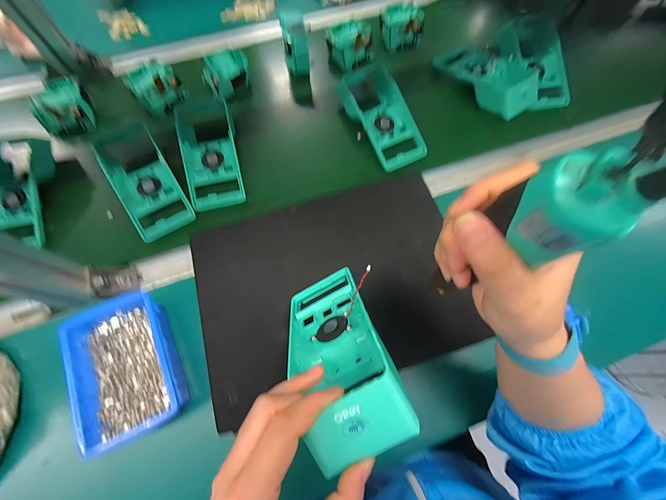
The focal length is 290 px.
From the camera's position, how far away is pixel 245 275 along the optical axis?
37.2 cm

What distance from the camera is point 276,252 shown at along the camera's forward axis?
38.3cm

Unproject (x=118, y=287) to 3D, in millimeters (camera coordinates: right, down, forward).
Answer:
(-290, 51, 391)

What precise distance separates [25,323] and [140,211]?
0.20 metres

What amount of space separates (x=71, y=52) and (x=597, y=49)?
4.397 feet

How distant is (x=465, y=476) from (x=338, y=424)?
0.32 m

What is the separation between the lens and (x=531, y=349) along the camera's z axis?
0.645 feet

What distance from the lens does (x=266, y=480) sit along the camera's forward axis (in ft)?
0.53

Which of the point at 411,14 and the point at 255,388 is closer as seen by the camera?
the point at 255,388

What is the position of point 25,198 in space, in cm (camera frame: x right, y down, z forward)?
(-45.5, -7.6, 42.8)

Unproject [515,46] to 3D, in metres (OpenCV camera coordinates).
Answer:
(0.327, -0.365, 0.520)

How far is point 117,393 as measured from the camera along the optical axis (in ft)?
1.07

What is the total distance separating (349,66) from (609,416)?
0.61m

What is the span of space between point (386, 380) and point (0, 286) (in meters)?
0.37

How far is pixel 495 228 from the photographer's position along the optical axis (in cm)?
14.9

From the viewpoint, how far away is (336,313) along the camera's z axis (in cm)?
30.1

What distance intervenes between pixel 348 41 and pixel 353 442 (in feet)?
2.04

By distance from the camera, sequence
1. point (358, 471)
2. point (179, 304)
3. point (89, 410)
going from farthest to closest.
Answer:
point (179, 304), point (89, 410), point (358, 471)

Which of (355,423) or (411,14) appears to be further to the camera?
(411,14)

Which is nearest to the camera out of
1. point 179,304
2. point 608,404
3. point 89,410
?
point 608,404

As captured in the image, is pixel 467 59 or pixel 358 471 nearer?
pixel 358 471

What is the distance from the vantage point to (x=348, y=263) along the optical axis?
0.39 meters

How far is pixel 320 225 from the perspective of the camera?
0.40 m
